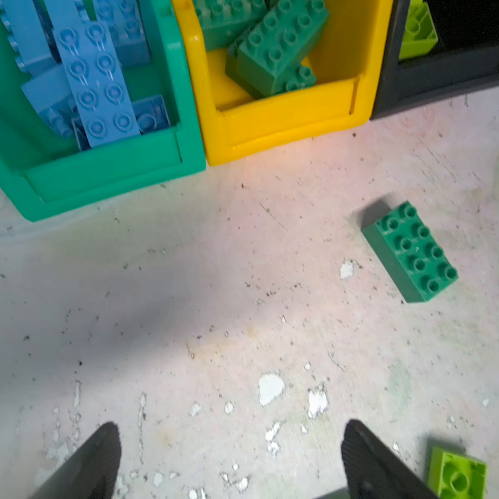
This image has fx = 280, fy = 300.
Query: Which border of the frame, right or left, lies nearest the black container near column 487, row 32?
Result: right
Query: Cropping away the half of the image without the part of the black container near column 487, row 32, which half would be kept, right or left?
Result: right
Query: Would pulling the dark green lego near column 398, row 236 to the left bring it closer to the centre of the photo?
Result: yes
